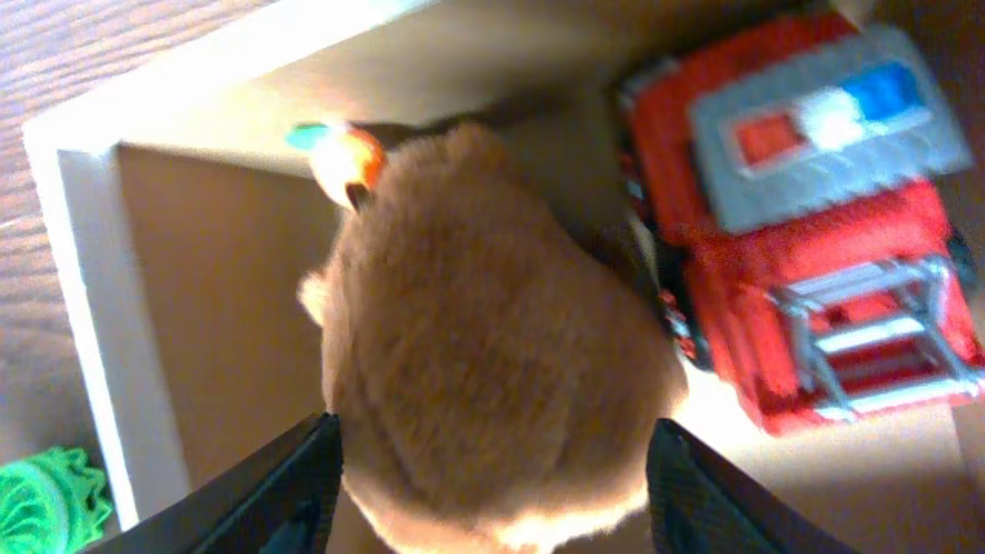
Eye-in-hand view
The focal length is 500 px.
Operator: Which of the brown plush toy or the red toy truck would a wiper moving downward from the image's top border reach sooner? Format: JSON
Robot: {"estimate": "the red toy truck"}
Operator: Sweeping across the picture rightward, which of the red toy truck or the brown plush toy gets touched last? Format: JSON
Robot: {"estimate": "the red toy truck"}
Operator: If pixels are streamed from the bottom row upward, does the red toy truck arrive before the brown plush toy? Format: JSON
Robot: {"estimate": "no"}
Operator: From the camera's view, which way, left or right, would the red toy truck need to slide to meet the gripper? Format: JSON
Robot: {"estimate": "left"}
